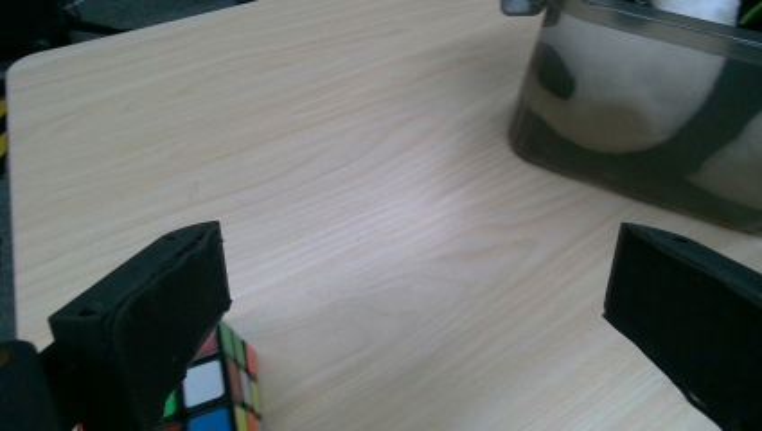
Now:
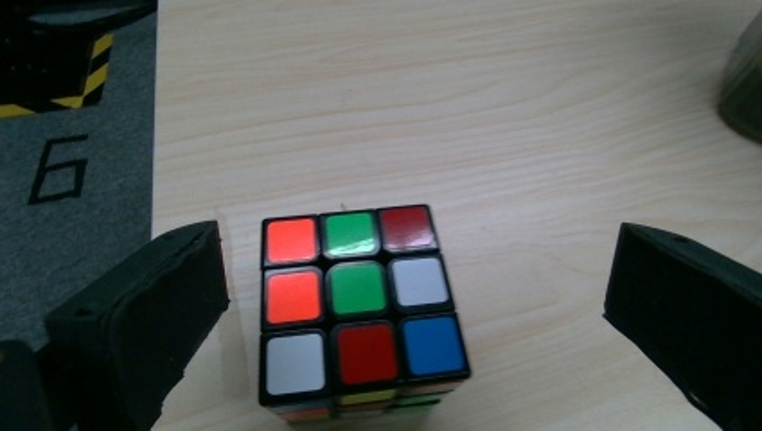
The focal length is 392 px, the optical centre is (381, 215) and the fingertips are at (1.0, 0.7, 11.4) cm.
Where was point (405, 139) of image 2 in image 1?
[244, 222]
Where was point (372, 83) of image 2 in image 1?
[216, 172]
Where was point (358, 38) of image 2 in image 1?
[203, 127]
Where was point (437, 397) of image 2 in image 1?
out of view
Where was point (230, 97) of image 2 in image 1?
[86, 212]
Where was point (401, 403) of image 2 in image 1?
out of view
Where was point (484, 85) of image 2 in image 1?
[315, 154]
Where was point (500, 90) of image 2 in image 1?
[329, 157]
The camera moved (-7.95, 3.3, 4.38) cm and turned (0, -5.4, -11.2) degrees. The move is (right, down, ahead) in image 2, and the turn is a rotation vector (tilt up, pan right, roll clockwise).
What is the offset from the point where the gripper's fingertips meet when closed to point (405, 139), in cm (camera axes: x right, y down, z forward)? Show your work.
In image 1: (244, 222)
Lens distortion: small
Corrected for the turn = (244, 222) rotated by (0, 5.4, 11.2) degrees = (285, 199)
Disparity in x = 285 − 405 = -120 px
Pixels from centre = 285 − 381 = -96 px
Depth = (focal length × move right − pixels from centre × move ahead) / disparity = (392 × (-7.95) − (-96) × 4.38) / (-120) = (-3116.4 − (-420.48)) / (-120) = -2695.92 / (-120) = 22.5 cm
Right of the camera = (x − centre x) × depth / focal length = (405 − 381) × 22.5 / 392 = 1.4 cm
Down from the camera = (y − centre y) × depth / focal length = (139 − 215) × 22.5 / 392 = -4.4 cm
From the fingertips = (right, down, depth) − fingertips = (1.4, -4.4, 22.5) − (1.0, 0.7, 11.4) = (0.4, -5.1, 11.1) cm
Between the fingers? no
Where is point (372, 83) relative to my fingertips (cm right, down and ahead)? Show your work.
In image 1: (216, 172)
Lens distortion: small
Corrected for the turn = (216, 172) rotated by (0, 5.4, 11.2) degrees = (269, 147)
Disparity in x = 269 − 372 = -103 px
Pixels from centre = 269 − 381 = -112 px
Depth = (focal length × move right − pixels from centre × move ahead) / disparity = (392 × (-7.95) − (-112) × 4.38) / (-103) = (-3116.4 − (-490.56)) / (-103) = -2625.84 / (-103) = 25.5 cm
Right of the camera = (x − centre x) × depth / focal length = (372 − 381) × 25.5 / 392 = -0.6 cm
Down from the camera = (y − centre y) × depth / focal length = (83 − 215) × 25.5 / 392 = -8.6 cm
From the fingertips = (right, down, depth) − fingertips = (-0.6, -8.6, 25.5) − (1.0, 0.7, 11.4) = (-1.6, -9.3, 14.1) cm
Between the fingers? no
